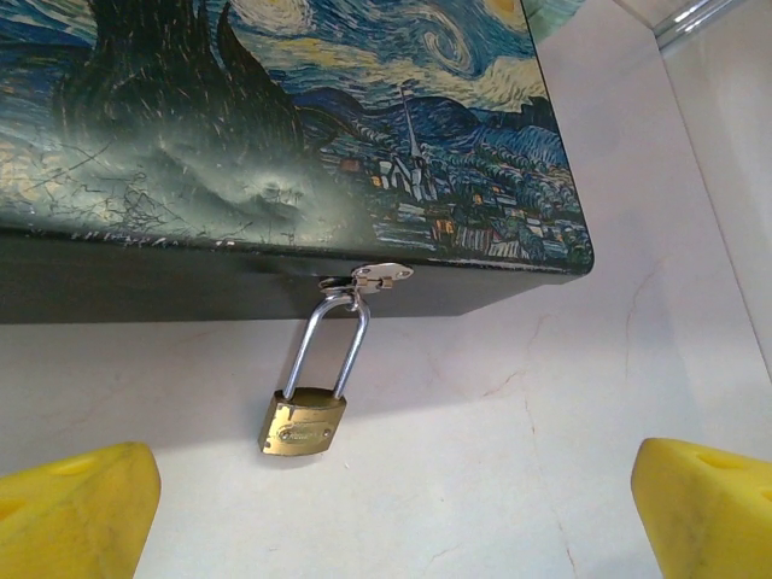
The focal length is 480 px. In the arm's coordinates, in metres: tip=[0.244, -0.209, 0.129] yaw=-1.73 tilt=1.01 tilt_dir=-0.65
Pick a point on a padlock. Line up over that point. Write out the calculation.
Padlock: pixel (304, 416)
Where the gripper would land: (213, 476)
Gap right in the picture: about 0.024 m
Gap up in the picture: about 0.021 m
Picture right, in the arm's axes = (cos(yaw), sin(yaw)) = (cos(-1.73), sin(-1.73)) = (-0.159, -0.987)
Picture up, in the arm's axes = (-sin(yaw), cos(yaw)) = (0.987, -0.159)
Move = gap right * picture right + gap up * picture up = 0.024 * (-0.159, -0.987) + 0.021 * (0.987, -0.159) = (0.017, -0.027) m
New position = tip + move = (0.244, -0.209) + (0.017, -0.027) = (0.261, -0.236) m
Length of the move = sqrt(0.017^2 + (-0.027)^2) = 0.032 m
Lined up before the move (within 0.02 m)? 0.032 >= 0.02, so no
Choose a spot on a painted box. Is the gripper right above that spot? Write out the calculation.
Painted box: pixel (212, 156)
Where the gripper would land: (213, 476)
Gap right in the picture: about -0.038 m
Gap up in the picture: about 0.075 m
Picture right, in the arm's axes = (cos(yaw), sin(yaw)) = (cos(-1.73), sin(-1.73)) = (-0.159, -0.987)
Picture up, in the arm's axes = (-sin(yaw), cos(yaw)) = (0.987, -0.159)
Move = gap right * picture right + gap up * picture up = -0.038 * (-0.159, -0.987) + 0.075 * (0.987, -0.159) = (0.080, 0.026) m
New position = tip + move = (0.244, -0.209) + (0.080, 0.026) = (0.324, -0.183) m
Length of the move = sqrt(0.080^2 + 0.026^2) = 0.084 m
Lined up (within 0.02 m)? 0.084 >= 0.02, so no
